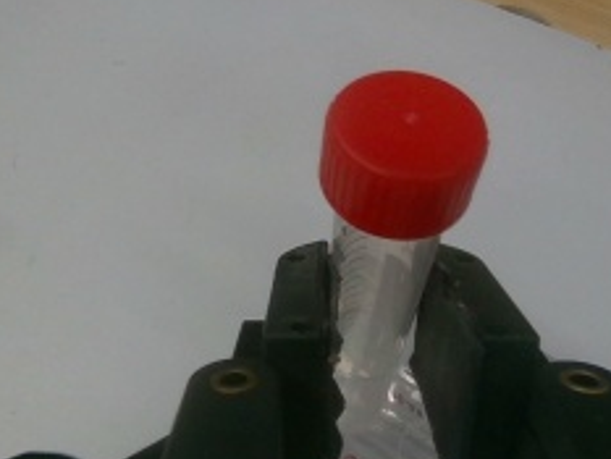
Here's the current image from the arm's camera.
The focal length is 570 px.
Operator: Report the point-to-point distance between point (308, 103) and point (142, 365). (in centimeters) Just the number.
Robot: 13.6
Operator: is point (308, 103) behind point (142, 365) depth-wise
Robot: Yes.
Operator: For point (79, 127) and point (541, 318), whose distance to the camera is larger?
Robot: point (79, 127)
